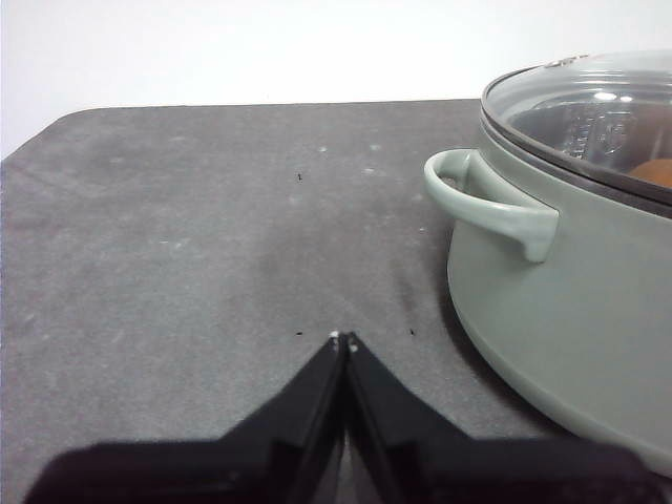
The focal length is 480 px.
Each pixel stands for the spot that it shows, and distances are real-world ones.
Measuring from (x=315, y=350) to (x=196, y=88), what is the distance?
58.8 centimetres

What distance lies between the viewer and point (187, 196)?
0.492 meters

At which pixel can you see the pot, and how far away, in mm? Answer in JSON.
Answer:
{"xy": [567, 305], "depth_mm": 205}

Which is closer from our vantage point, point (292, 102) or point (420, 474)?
point (420, 474)

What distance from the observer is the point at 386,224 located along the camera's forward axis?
1.447 feet

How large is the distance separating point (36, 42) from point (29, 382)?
0.623m

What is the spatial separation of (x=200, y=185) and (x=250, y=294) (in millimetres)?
211

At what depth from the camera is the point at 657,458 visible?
200mm

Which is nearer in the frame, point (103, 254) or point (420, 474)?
point (420, 474)

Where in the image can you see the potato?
[653, 171]

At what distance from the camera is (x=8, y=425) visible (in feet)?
0.855

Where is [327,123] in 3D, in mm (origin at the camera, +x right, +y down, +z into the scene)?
(-24, -184, 677)

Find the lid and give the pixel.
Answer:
[578,110]

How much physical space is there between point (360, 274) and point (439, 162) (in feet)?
0.499

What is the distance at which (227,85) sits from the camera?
75.2 centimetres

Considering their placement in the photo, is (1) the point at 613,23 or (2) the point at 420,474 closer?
(2) the point at 420,474

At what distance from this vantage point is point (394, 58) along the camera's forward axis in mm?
744

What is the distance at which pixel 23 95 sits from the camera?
2.400 ft

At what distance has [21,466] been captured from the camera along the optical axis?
0.790 ft

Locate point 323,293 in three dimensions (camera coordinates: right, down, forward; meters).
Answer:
(-0.015, 0.031, 0.355)
